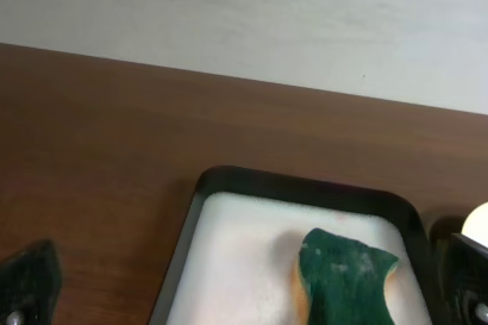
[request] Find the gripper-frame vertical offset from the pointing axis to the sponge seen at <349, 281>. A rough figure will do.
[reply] It's 14cm down in the gripper's frame.
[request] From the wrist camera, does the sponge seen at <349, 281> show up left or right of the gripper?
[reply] That's right.
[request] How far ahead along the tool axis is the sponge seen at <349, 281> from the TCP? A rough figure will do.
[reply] 12cm along the approach axis.
